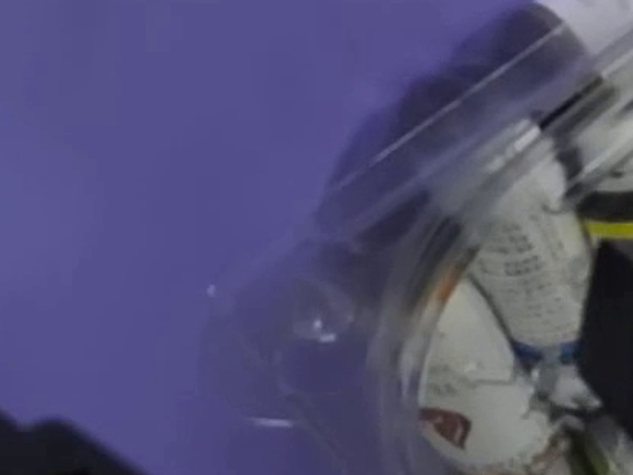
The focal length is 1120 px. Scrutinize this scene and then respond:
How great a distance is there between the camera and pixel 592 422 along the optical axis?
26.8cm

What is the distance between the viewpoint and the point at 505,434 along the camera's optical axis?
255mm

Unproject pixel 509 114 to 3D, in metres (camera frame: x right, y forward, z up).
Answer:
(0.036, 0.226, 0.024)

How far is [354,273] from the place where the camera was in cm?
25.2

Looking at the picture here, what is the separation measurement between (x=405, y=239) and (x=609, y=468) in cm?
7.5

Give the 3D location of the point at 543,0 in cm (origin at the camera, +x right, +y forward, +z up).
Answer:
(4.3, 23.1, 4.7)

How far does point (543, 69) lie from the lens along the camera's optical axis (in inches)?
8.84

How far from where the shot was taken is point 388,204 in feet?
0.791

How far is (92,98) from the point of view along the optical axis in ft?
0.709

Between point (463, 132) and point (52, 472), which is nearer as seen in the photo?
point (52, 472)

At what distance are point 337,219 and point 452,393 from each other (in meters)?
0.043

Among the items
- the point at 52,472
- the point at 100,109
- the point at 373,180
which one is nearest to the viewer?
the point at 52,472

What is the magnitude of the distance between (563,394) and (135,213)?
101mm

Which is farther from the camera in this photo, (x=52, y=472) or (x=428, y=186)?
(x=428, y=186)

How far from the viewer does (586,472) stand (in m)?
0.274

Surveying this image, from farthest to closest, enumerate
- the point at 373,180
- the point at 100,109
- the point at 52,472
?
the point at 373,180 → the point at 100,109 → the point at 52,472

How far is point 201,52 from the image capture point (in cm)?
22.0

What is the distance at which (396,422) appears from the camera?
266mm

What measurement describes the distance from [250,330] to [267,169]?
0.038m

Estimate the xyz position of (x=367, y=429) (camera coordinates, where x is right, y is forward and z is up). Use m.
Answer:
(0.010, 0.271, -0.044)

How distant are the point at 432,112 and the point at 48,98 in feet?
0.257

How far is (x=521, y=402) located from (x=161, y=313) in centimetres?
7.8

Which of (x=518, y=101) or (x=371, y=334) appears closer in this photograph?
(x=518, y=101)
